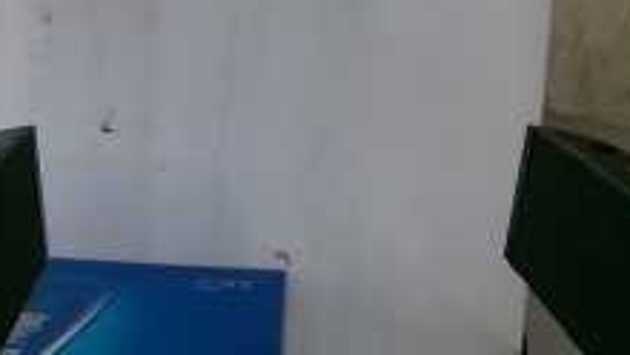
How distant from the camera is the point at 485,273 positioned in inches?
15.54

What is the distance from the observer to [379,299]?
1.300 ft

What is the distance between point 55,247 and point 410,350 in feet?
0.769

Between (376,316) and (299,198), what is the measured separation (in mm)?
88

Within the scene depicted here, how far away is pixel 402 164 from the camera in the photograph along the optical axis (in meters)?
0.381

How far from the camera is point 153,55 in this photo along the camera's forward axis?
364mm

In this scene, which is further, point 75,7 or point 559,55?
point 559,55

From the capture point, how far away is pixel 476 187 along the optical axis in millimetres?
384

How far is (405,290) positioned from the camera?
0.396m

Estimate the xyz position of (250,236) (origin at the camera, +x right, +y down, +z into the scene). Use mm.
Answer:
(-41, 36, 387)

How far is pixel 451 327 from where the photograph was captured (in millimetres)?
401

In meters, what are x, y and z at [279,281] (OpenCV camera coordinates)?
(-0.022, 0.062, 0.374)

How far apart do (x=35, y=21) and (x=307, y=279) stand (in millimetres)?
232

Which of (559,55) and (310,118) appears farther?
(559,55)

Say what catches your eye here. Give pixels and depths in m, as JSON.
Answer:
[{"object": "box", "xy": [161, 344], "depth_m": 0.285}]

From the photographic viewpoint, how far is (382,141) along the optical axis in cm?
37.8

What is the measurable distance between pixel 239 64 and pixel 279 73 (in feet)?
0.080

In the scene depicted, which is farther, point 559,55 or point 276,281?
point 559,55
